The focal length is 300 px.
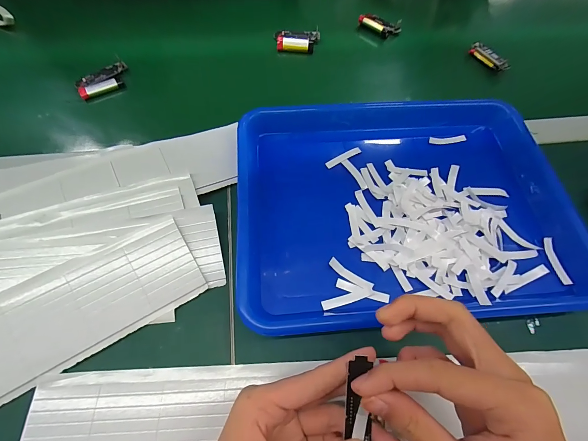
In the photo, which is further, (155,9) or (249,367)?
(155,9)

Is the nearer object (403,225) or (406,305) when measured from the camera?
(406,305)

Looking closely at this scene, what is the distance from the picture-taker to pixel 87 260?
0.849ft

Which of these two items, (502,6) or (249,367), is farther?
(502,6)

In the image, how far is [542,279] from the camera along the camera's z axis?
287 mm

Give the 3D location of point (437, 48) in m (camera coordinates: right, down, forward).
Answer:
(0.369, -0.443, 0.766)

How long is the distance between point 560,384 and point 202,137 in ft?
1.347

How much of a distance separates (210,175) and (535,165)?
1.162 ft

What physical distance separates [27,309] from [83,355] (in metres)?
0.058

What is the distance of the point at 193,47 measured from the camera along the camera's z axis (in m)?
0.941

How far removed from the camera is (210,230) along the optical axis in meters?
0.290

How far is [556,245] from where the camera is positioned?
296mm

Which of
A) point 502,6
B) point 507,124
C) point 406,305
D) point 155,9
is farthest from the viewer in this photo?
point 155,9

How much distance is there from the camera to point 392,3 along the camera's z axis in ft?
2.409

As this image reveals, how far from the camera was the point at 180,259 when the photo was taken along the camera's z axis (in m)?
0.273

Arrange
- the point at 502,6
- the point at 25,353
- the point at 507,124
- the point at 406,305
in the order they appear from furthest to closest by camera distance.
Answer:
the point at 502,6
the point at 507,124
the point at 25,353
the point at 406,305

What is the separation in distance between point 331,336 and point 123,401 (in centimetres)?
17.3

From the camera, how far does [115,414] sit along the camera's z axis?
228 millimetres

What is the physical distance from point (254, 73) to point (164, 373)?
3.323 feet

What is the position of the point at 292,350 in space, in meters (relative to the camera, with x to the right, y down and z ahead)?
(-0.001, 0.114, 0.261)

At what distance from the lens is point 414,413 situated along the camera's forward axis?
0.537 ft

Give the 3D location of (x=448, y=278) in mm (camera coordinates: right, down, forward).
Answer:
(146, 55, 282)

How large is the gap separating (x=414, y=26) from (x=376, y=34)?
0.371 meters
